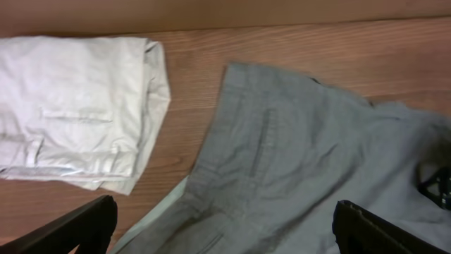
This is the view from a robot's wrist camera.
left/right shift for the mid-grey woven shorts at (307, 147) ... right by 15.1 cm
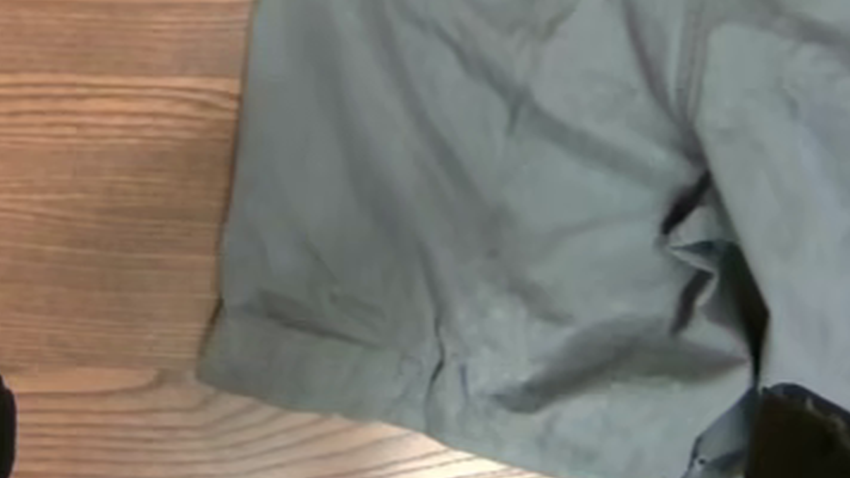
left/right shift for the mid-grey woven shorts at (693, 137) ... right by 16.4 cm
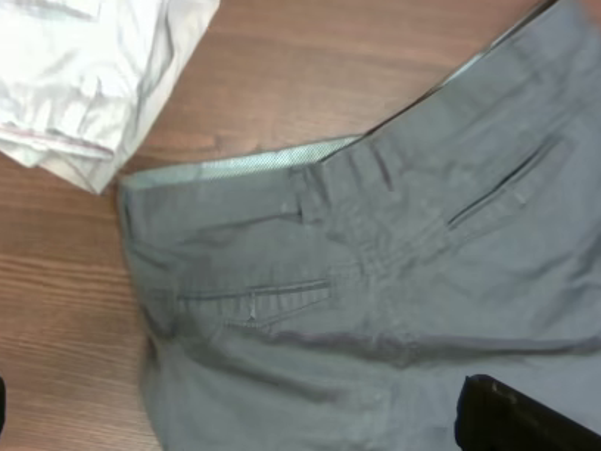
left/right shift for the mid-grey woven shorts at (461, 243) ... right by 19.8 cm
